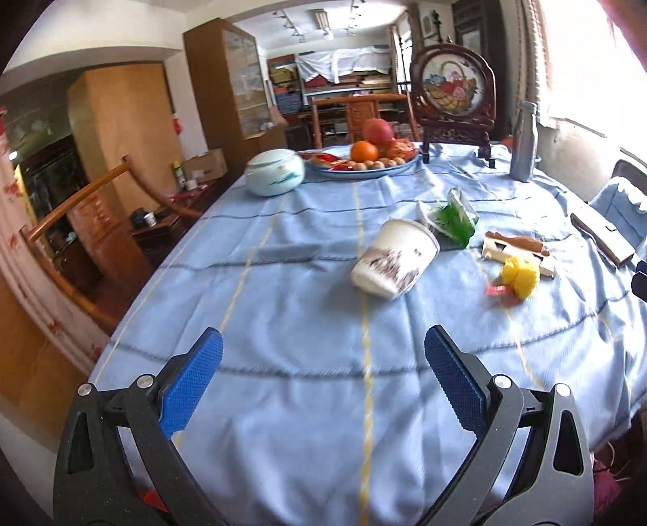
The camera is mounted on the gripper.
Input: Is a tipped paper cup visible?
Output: Yes.
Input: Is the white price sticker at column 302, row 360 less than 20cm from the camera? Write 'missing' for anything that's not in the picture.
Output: missing
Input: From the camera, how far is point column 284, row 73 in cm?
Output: Roughly 371.1cm.
